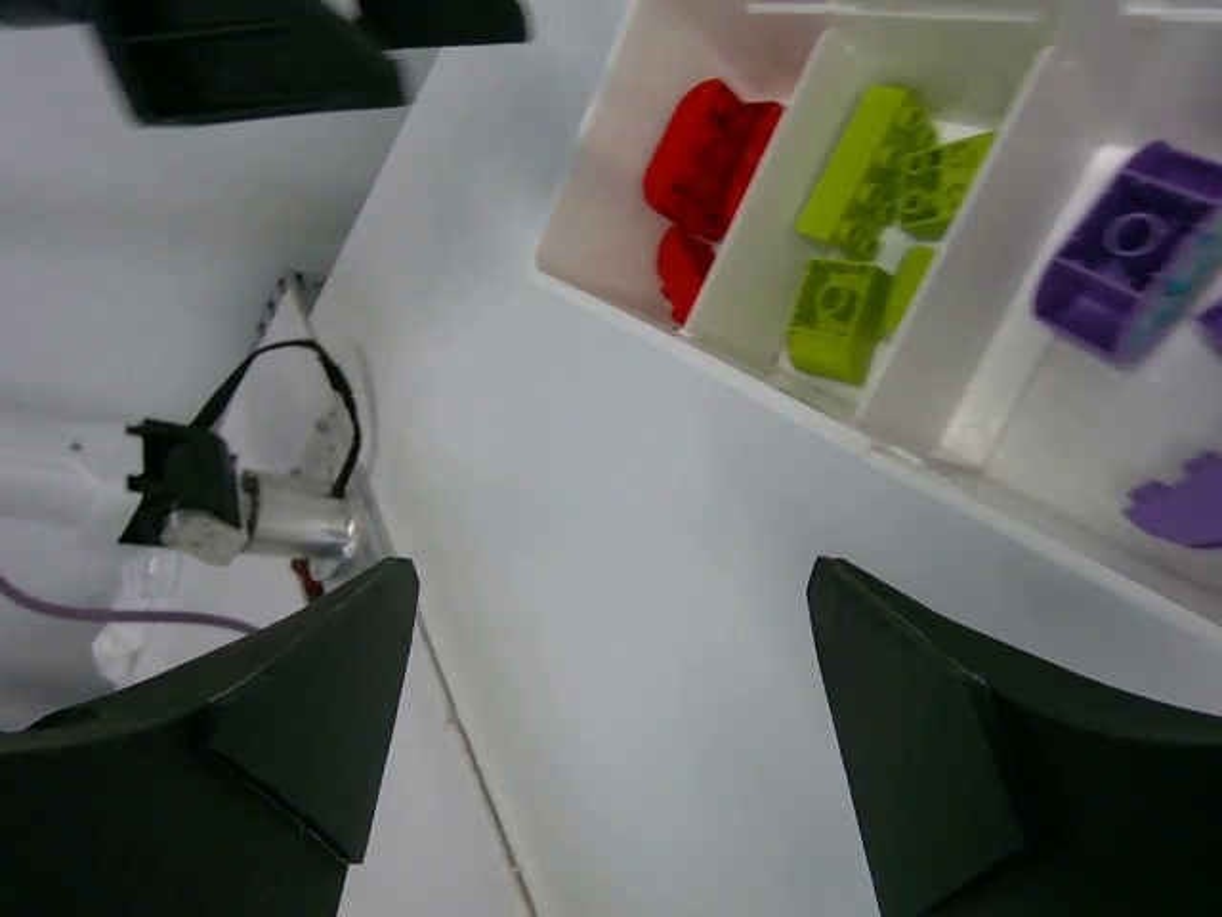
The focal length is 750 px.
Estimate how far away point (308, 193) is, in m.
0.772
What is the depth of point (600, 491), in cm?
42.4
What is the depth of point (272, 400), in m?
0.777
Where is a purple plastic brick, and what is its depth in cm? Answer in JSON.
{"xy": [1142, 253], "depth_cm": 21.7}
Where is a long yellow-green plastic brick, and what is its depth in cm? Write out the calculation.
Position in the image: (854, 199)
Edges: (833, 243), (913, 91)
Apparent size = √((913 − 833)² + (243 − 91)²) = 172 px
Real size ≈ 6.5 cm
Distance from the camera = focal length × real size ÷ apparent size = 750 × 6.5 ÷ 172 = 28.3 cm
